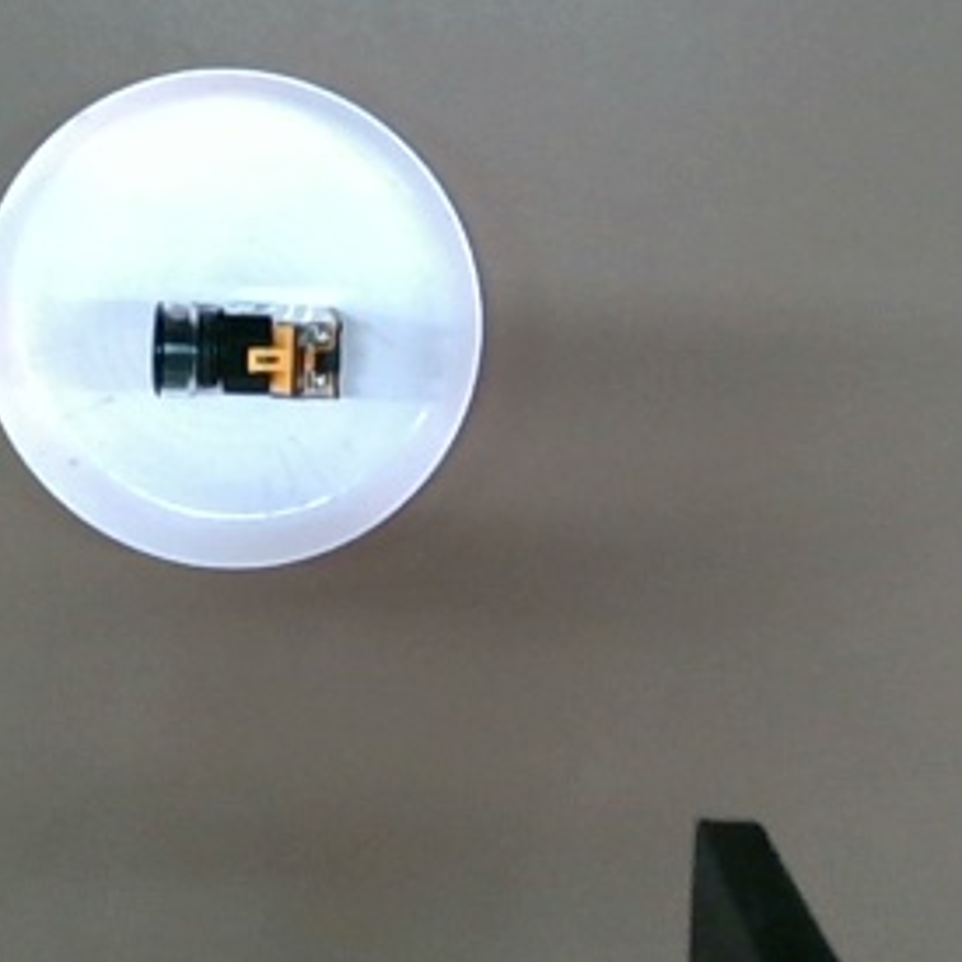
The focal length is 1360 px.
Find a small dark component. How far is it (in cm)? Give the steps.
Position in the image: (215, 348)
Opposite edges: (155, 351), (341, 351)
Size in the image = 341 - 155 = 186 px
Actual size: about 6.6 cm
Depth = focal length * actual size / size in the image = 1360 * 6.6 / 186 = 48.3 cm
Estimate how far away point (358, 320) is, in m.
0.511
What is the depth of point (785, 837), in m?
0.550
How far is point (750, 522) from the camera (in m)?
0.527
